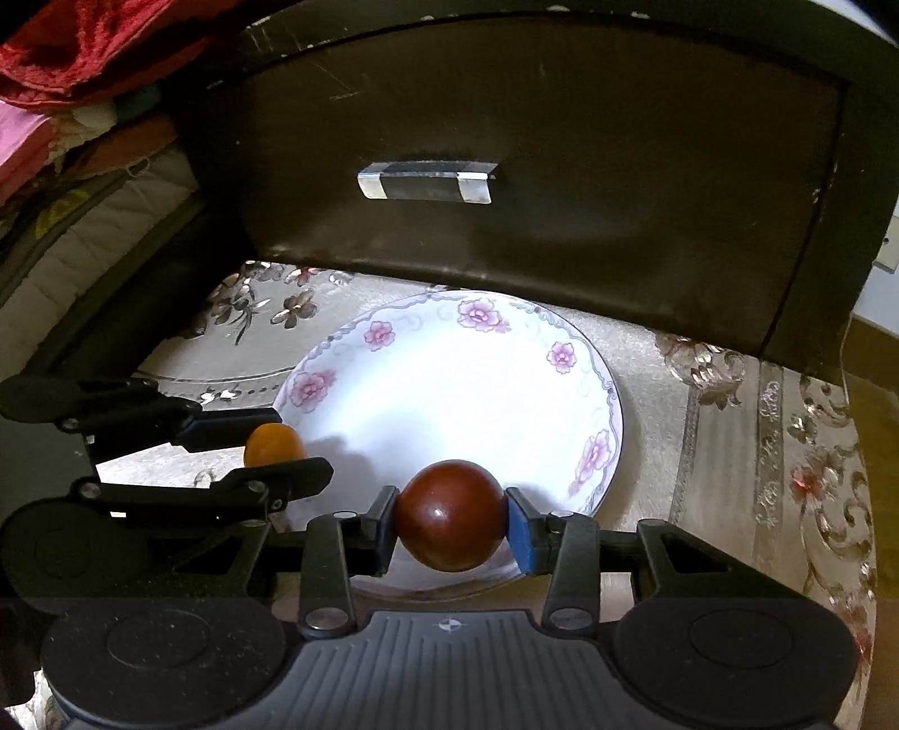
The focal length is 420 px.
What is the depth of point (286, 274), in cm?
34.8
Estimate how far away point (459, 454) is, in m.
0.211
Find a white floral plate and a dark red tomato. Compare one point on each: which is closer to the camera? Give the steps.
White floral plate: pixel (485, 378), depth: about 23.7 cm
Dark red tomato: pixel (450, 518), depth: about 11.8 cm
Compare the depths: 11.8 < 23.7
Closer to the camera: dark red tomato
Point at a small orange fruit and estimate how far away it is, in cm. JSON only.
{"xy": [273, 442], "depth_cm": 17.0}
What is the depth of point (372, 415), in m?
0.234
